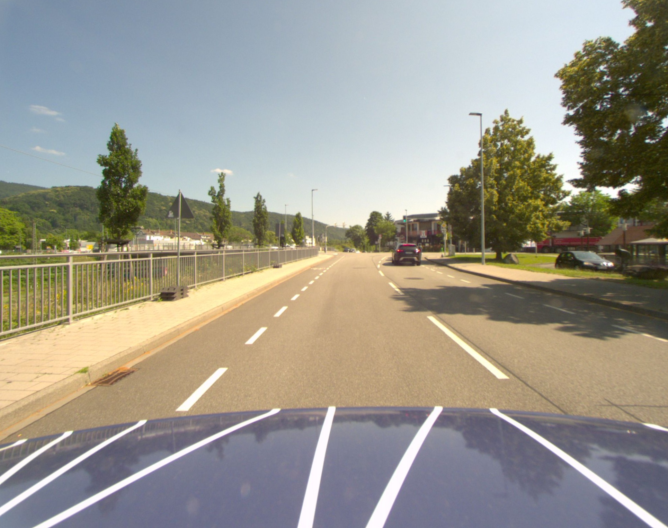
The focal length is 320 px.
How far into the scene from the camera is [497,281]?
13.9m

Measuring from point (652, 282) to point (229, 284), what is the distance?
16251 millimetres

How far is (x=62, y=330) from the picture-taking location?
230 inches

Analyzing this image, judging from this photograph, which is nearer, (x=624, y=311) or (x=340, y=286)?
(x=624, y=311)

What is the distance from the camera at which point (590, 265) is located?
1920 cm

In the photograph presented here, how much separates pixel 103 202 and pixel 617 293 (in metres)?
15.4

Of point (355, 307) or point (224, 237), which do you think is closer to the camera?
point (355, 307)

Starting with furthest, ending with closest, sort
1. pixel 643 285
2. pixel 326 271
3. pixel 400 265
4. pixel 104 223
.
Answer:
pixel 400 265, pixel 326 271, pixel 643 285, pixel 104 223

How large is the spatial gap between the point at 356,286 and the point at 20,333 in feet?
31.6

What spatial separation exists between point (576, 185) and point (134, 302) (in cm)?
1340

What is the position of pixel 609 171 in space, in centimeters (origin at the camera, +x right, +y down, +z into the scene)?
(828, -278, 943)

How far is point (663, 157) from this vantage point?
8.30 meters

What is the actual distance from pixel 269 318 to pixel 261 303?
2034mm

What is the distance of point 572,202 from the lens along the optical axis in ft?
182

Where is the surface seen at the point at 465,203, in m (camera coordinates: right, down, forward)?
(10.71, -5.02, 25.70)

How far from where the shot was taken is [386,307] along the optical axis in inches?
327

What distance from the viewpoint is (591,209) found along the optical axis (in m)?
58.2

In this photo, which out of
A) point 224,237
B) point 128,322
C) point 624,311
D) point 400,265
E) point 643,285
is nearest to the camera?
point 128,322

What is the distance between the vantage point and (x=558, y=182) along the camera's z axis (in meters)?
26.5

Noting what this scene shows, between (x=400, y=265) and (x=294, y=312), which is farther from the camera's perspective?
(x=400, y=265)

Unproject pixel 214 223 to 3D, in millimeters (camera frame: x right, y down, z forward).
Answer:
(-6171, -2067, 16106)

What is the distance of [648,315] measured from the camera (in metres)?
6.88

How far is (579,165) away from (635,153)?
4.07 feet
